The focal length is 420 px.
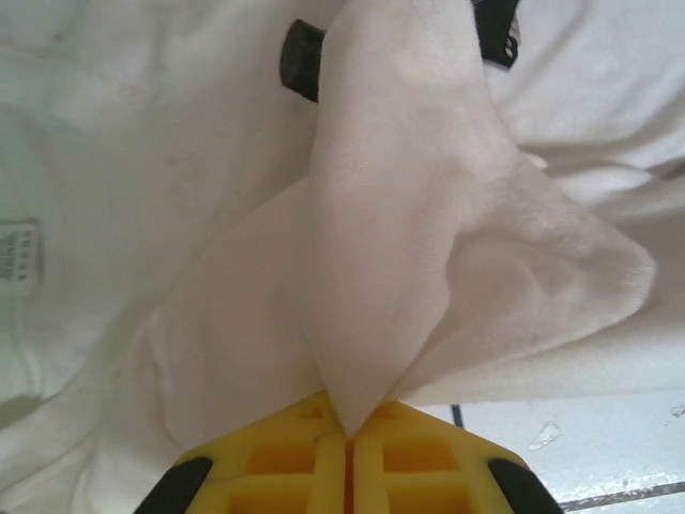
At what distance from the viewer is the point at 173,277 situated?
0.605ft

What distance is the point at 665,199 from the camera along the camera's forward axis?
174 mm

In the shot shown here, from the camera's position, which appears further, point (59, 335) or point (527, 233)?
point (59, 335)

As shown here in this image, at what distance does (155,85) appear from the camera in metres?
0.192

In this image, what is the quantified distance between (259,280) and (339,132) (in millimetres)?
72

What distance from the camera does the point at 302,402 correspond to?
86 mm

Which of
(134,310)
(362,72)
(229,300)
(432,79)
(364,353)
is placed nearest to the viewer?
(364,353)

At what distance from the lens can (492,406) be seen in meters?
0.176

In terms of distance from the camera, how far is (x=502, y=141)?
15.5cm

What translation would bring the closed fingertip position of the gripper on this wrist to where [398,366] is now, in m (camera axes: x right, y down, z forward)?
(0.011, -0.010, 0.000)

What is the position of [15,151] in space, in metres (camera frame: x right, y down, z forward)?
(-0.149, -0.049, 0.192)

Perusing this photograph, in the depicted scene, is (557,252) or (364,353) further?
(557,252)

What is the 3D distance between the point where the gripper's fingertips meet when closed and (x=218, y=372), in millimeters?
80

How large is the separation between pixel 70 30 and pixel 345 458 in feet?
0.746

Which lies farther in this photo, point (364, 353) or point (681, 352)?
point (681, 352)

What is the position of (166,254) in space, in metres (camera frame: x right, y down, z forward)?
(-0.076, -0.002, 0.186)

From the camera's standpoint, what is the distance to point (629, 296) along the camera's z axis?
150 millimetres

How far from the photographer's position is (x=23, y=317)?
0.186 meters

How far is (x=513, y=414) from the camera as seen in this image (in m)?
0.176

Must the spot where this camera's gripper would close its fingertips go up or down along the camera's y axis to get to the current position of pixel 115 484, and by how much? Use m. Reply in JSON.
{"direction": "down", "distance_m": 0.059}

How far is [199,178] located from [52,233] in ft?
0.233

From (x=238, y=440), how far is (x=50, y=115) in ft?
0.638

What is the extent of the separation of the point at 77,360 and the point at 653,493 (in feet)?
0.816

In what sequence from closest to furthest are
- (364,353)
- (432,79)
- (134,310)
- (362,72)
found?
(364,353) → (362,72) → (432,79) → (134,310)

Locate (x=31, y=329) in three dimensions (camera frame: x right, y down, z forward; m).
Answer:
(-0.137, 0.031, 0.185)

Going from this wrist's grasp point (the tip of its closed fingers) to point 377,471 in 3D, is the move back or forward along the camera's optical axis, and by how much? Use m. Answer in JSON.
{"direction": "back", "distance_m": 0.033}

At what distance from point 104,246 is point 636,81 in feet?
0.809
